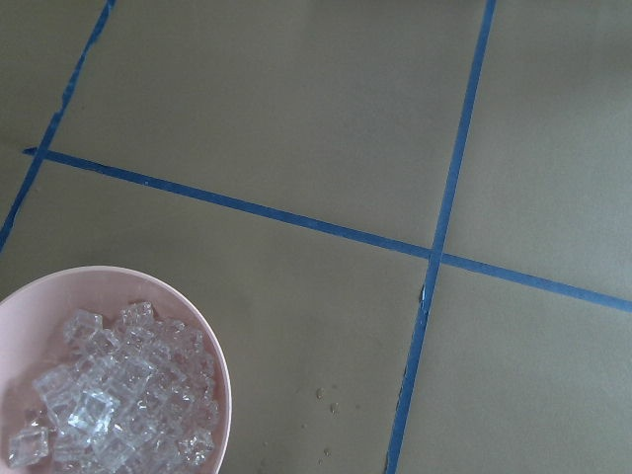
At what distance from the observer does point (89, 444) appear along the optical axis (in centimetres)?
34.6

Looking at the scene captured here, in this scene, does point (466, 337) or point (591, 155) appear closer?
point (466, 337)

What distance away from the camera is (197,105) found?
469 mm

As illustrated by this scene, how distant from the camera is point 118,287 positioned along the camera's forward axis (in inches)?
14.09

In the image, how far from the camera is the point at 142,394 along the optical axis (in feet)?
1.177

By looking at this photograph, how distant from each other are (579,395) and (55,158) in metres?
0.541

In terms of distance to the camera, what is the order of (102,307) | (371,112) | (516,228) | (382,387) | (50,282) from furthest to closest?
(371,112)
(516,228)
(382,387)
(102,307)
(50,282)

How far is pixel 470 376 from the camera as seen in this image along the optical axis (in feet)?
1.331

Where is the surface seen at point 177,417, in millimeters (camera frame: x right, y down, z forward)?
(-109, 142, 357)

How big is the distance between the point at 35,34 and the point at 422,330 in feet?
1.665

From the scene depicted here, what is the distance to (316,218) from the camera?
0.441 m

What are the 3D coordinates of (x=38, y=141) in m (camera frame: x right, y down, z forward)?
(-0.282, -0.095, 0.459)

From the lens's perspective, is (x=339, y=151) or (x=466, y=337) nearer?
(x=466, y=337)

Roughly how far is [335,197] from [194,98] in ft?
0.590

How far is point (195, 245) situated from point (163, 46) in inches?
8.73

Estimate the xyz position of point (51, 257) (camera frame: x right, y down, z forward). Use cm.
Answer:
(-25.1, 2.1, 43.1)

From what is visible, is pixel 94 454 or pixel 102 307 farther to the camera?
pixel 102 307

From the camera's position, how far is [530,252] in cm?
43.3

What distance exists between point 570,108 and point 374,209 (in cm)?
23.2

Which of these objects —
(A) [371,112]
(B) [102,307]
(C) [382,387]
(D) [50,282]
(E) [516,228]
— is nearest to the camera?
(D) [50,282]

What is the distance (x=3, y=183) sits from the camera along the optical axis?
1.473 feet

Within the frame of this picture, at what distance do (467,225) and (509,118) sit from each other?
12.4cm

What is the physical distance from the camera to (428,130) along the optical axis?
0.462m
